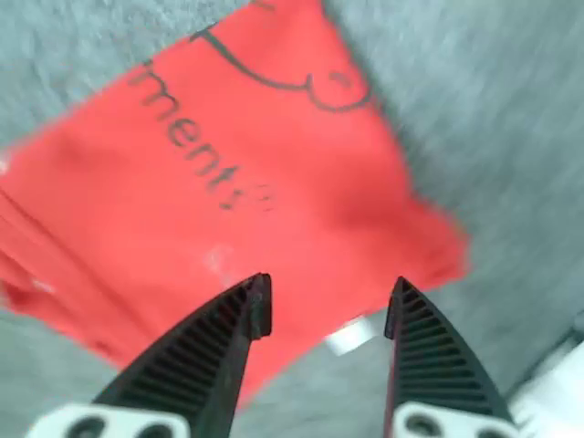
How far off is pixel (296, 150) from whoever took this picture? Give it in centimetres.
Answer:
19.8
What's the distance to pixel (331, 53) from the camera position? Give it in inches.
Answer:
7.4
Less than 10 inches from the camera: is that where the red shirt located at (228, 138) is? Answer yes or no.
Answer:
Yes
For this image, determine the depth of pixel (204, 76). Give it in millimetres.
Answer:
191
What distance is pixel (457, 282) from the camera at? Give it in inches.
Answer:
8.4
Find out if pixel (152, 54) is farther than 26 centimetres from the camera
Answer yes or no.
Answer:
No
